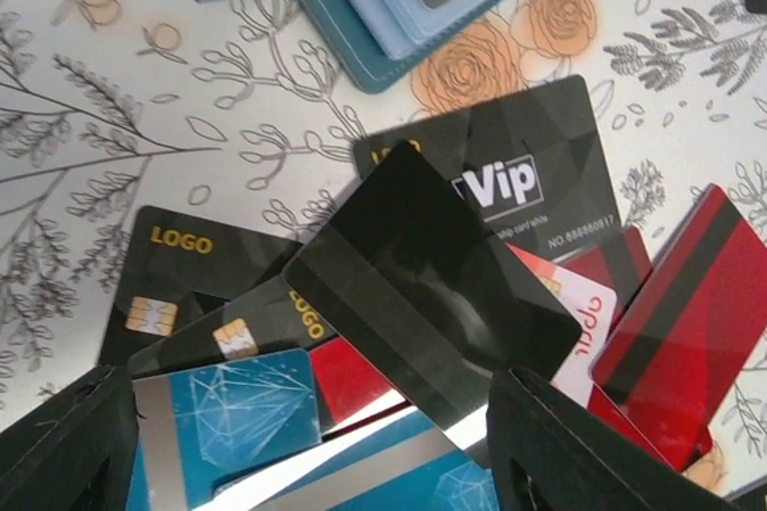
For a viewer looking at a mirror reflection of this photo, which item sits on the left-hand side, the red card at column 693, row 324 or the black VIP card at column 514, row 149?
the red card
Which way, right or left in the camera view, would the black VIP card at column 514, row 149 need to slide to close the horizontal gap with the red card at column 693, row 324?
right
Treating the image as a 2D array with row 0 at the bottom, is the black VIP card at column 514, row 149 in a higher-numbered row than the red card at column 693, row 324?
yes
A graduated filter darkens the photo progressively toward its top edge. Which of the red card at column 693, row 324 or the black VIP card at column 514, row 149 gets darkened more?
the black VIP card
